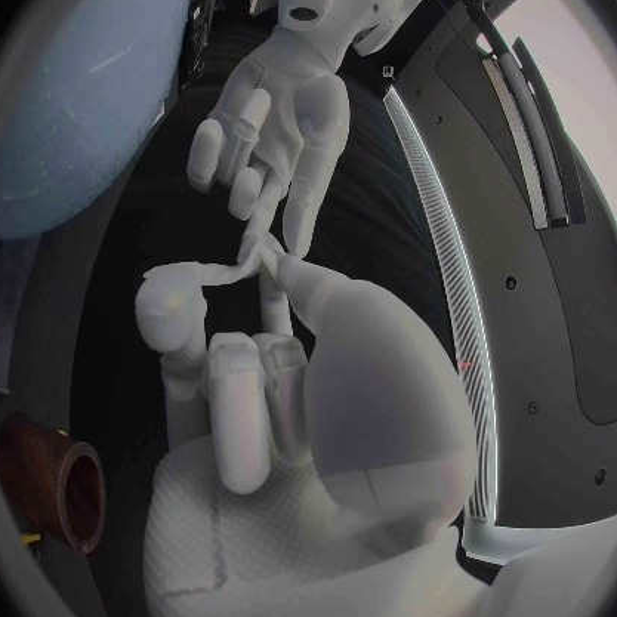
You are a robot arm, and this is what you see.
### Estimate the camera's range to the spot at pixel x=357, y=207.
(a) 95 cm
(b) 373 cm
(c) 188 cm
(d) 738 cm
(a) 95 cm

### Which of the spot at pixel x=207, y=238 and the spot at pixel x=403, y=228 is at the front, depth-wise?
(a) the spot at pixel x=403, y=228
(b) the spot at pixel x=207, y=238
(b) the spot at pixel x=207, y=238

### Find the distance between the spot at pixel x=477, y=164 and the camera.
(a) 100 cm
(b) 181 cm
(a) 100 cm

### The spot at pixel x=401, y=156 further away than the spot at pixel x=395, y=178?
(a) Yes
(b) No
(a) Yes

